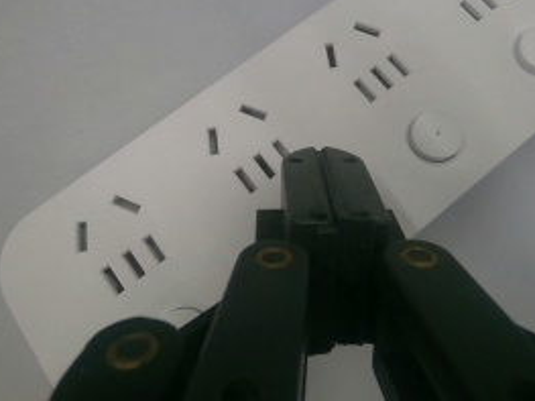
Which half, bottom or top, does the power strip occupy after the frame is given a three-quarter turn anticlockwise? bottom
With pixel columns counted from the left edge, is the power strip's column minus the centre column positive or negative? positive
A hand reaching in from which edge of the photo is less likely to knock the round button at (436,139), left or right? left
